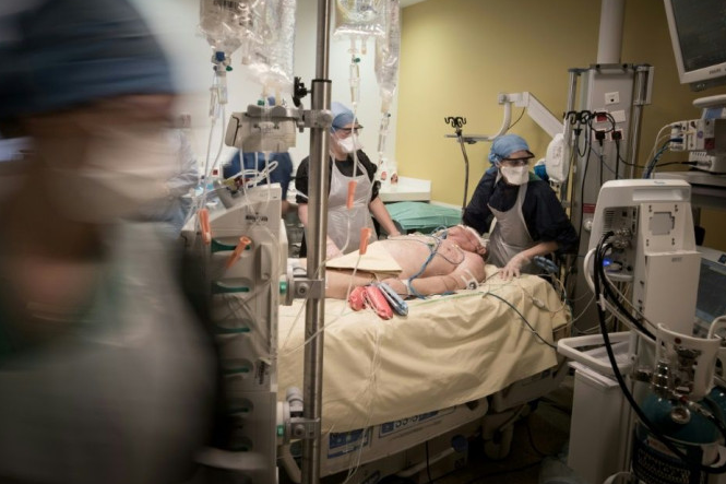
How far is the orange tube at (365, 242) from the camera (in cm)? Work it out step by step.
Edge pixels: (367, 227), (363, 254)
True size ≈ 7.0 cm
Size in pixels = √((367 - 363)² + (254 - 227)²) = 27 px
Focal length ≈ 500 px
Distance from the camera = focal length · true size / size in pixels = 500 · 7.0 / 27 = 129.6 cm
